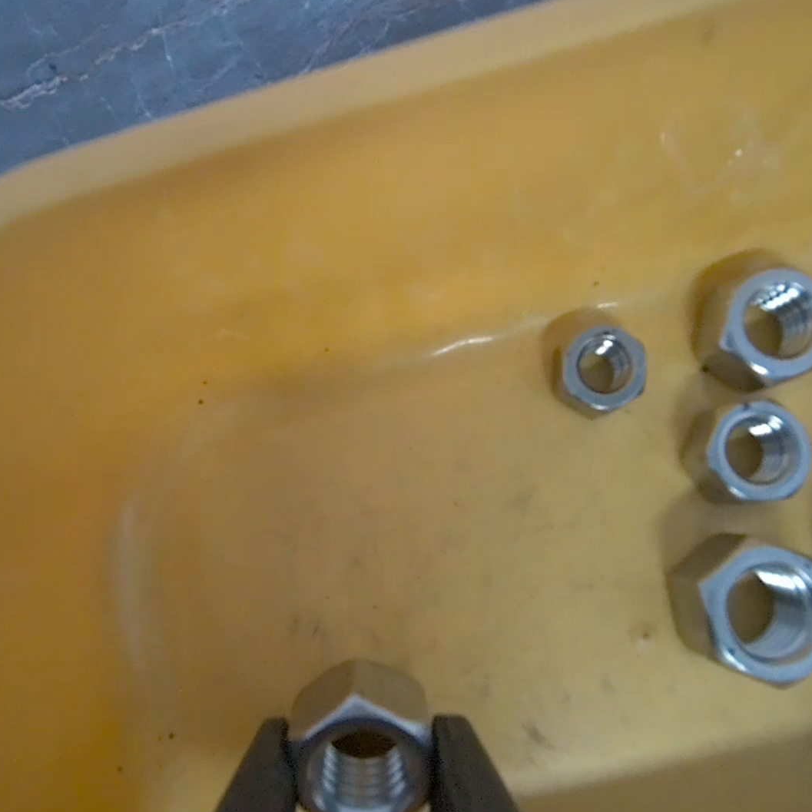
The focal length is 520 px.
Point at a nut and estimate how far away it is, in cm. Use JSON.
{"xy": [755, 606], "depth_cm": 10.3}
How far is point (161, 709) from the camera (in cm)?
11.8
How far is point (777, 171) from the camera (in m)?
0.09
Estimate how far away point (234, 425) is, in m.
0.12
